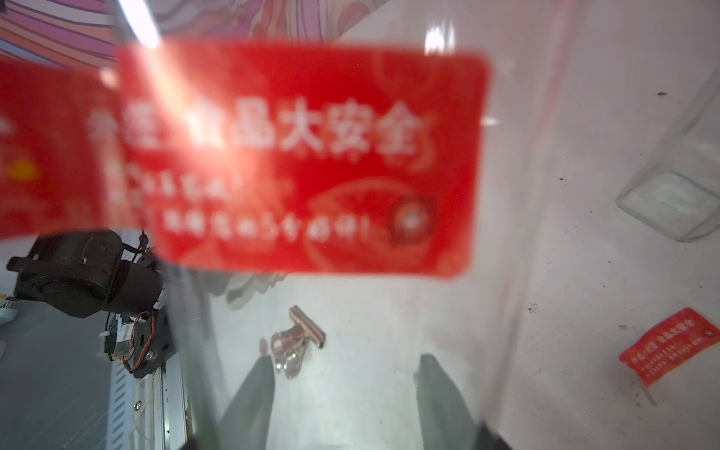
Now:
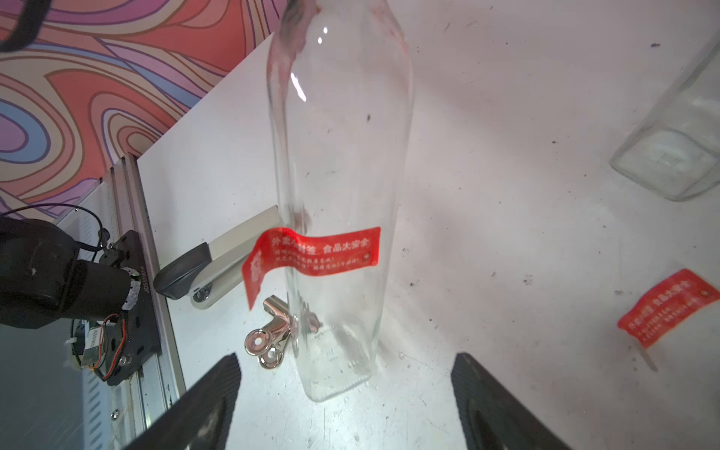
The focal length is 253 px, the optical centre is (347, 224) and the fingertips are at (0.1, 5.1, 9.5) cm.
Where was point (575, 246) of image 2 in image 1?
[579, 278]
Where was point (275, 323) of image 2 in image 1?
[295, 329]
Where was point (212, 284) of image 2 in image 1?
[243, 287]
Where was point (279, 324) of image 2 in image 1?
[299, 331]
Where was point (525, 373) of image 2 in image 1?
[526, 399]
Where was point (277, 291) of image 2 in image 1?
[299, 302]
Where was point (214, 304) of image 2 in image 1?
[244, 306]
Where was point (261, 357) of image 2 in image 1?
[283, 363]
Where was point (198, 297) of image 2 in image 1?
[230, 298]
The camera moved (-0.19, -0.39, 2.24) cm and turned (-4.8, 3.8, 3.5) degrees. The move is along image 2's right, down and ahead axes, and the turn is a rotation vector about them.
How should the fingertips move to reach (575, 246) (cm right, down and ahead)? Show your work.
Match in image 1: (579, 278)
Lens distortion: small
Without the rotation = (579, 278) rotated by (4.8, -3.8, -3.5) degrees = (549, 241)
Parallax in x = 549 - 575 = -26 px
Pixels from centre = 549 - 347 = 202 px
Depth = (focal length * move right - pixels from centre * move ahead) / parallax = (253 * (-0.19) - 202 * 2.24) / (-26) = (-48.07 - 452.48) / (-26) = -500.55 / (-26) = 19.3 cm
Right of the camera ≈ 17.5 cm
Down from the camera ≈ 1.5 cm
From the fingertips = (right, down, depth) - fingertips = (17.5, 1.5, 19.3) - (0.1, 5.1, 9.5) = (17.4, -3.6, 9.8) cm
Between the fingers? no
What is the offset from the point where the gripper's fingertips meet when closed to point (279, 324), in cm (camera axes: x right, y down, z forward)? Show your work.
Match in image 1: (299, 331)
Lens distortion: small, but non-square pixels can throw off triangulation
Depth ≈ 24.3 cm
Right of the camera ≈ -6.6 cm
Down from the camera ≈ 9.0 cm
From the fingertips = (right, down, depth) - fingertips = (-6.6, 9.0, 24.3) - (0.1, 5.1, 9.5) = (-6.7, 3.9, 14.8) cm
Between the fingers? no
